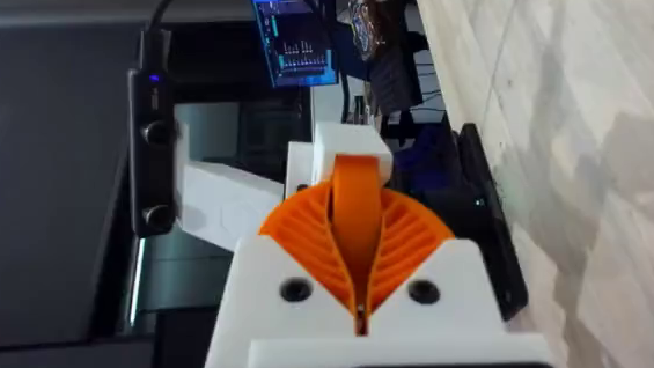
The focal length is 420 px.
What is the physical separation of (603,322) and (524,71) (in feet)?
0.67

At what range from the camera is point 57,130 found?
10.921 feet

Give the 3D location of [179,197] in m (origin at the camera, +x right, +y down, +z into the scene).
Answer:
(-0.129, 0.012, 0.379)

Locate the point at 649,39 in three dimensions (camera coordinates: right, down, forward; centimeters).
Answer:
(16.6, -7.4, 20.8)

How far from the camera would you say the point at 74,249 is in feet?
9.38

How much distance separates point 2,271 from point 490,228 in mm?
3267

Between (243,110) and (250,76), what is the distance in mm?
400

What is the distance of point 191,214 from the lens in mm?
379

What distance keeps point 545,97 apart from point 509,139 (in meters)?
0.07

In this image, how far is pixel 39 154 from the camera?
10.553ft

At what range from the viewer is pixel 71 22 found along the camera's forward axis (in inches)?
154.45

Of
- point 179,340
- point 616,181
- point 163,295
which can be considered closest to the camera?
point 616,181

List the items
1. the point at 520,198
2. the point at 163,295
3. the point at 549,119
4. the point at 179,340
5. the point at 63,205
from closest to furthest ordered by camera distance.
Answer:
the point at 549,119 < the point at 520,198 < the point at 179,340 < the point at 63,205 < the point at 163,295

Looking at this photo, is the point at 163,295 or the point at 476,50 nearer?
the point at 476,50

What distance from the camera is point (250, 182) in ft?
1.19

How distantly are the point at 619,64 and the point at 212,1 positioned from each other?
4461 mm

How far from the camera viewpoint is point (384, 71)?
3.503ft

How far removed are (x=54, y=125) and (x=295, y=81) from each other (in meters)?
2.07

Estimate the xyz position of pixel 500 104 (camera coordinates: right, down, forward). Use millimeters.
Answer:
(169, -77, 403)

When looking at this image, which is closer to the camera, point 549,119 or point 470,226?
point 549,119

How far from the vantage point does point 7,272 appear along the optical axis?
9.094 ft

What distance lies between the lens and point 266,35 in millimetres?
2315

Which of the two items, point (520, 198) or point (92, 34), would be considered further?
point (92, 34)
